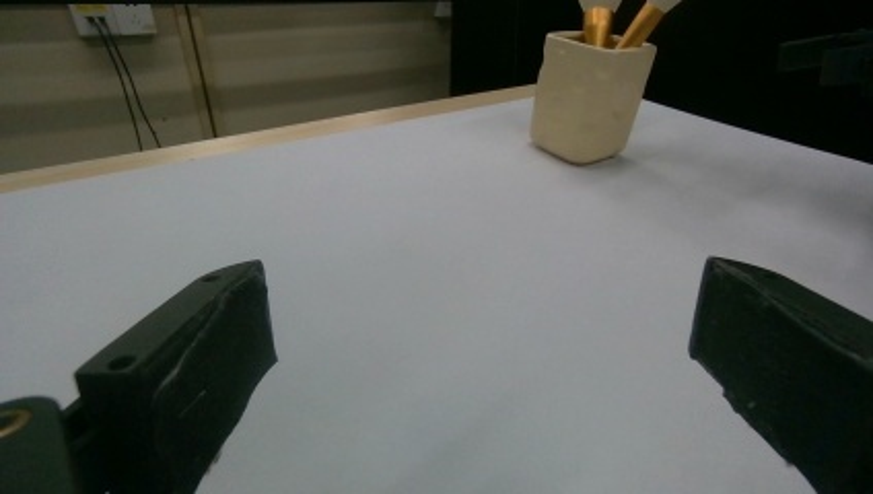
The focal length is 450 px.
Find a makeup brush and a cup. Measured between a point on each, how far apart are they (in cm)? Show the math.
Makeup brush: at (626, 44), depth ≈ 41.3 cm
Cup: at (591, 79), depth ≈ 39.0 cm
Gap in the image plane ≈ 5.8 cm
Depth gap = 41.3 - 39.0 = 2.3 cm
Distance = √(gap in the image plane² + depth gap²) = √(5.8² + 2.3²) = 6.2 cm
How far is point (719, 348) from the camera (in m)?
0.083
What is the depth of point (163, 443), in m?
0.061
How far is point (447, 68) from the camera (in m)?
1.876
